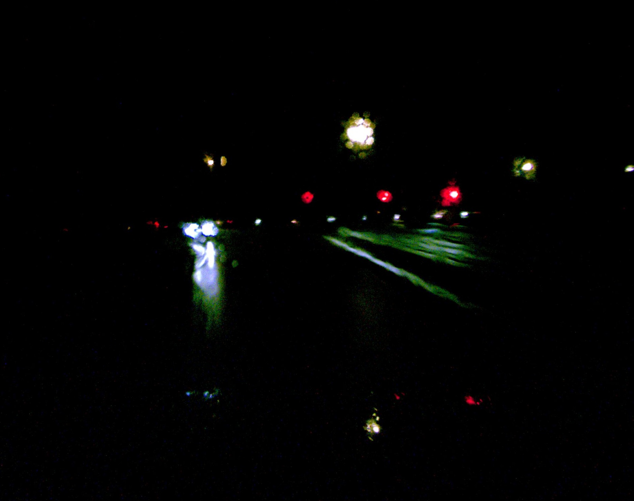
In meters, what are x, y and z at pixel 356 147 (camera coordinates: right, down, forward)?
(6.59, -16.76, 52.28)

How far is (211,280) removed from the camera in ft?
29.3

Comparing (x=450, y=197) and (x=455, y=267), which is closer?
(x=455, y=267)

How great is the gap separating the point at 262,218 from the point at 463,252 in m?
67.5

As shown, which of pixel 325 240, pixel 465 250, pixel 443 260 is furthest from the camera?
pixel 325 240

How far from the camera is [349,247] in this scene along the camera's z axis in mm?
13871

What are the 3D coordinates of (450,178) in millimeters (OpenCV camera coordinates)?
(15694, -8547, 38961)

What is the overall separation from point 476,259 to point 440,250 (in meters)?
1.19

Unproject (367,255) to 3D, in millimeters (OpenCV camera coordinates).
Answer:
(1709, 163, 11269)

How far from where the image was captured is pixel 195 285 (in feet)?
27.4

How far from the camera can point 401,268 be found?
8541mm

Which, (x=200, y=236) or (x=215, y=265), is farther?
(x=200, y=236)

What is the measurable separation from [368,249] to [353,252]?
88 cm

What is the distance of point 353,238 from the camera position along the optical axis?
48.9 feet

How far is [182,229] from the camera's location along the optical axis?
79.6 ft

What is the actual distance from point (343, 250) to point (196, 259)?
6.14 metres

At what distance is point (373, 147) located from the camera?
54.3ft

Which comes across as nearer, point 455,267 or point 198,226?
point 455,267

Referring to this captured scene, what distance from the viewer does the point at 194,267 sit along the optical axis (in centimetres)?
1130

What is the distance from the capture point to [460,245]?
571 centimetres

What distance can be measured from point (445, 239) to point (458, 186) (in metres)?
36.3

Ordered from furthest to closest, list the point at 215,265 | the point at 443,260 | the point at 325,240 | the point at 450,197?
the point at 450,197, the point at 325,240, the point at 215,265, the point at 443,260

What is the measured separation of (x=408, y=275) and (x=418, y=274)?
0.25 m
